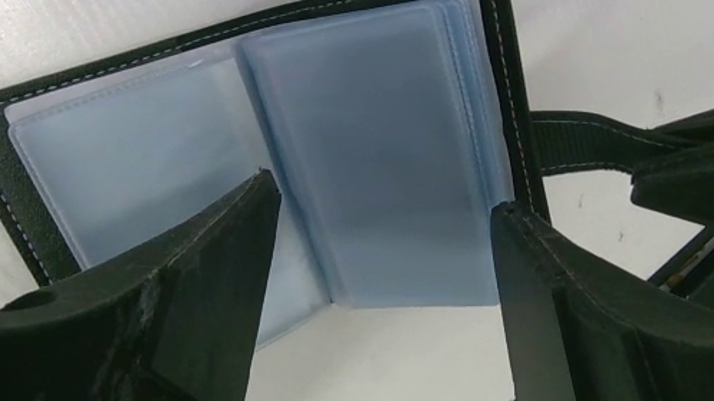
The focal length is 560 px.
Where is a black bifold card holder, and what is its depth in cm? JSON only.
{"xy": [378, 97], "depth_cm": 14.9}
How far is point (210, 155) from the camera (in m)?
0.158
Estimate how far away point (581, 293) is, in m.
0.082
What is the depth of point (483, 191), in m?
0.153
